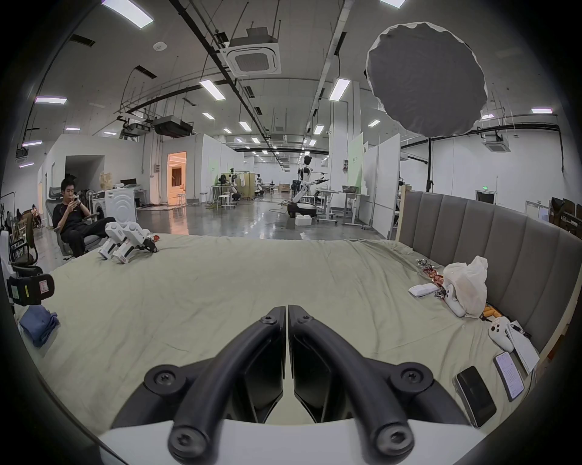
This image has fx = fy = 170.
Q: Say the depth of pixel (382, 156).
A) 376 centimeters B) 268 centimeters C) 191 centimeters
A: B
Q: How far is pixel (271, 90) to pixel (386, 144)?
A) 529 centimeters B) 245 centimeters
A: A
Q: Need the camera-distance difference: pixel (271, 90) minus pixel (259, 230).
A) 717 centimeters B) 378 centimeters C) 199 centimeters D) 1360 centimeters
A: C
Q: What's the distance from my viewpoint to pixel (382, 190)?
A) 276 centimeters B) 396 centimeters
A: A
